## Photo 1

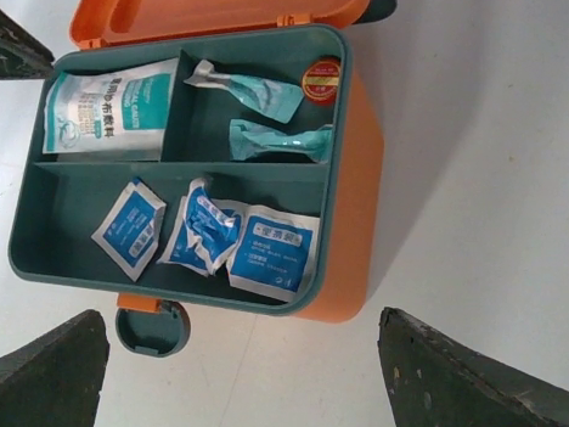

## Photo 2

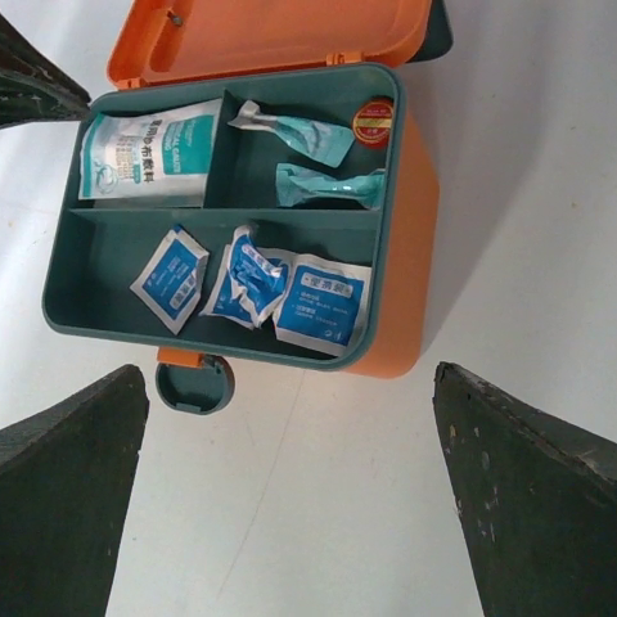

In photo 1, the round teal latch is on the left.
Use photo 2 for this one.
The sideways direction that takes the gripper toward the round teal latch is left.
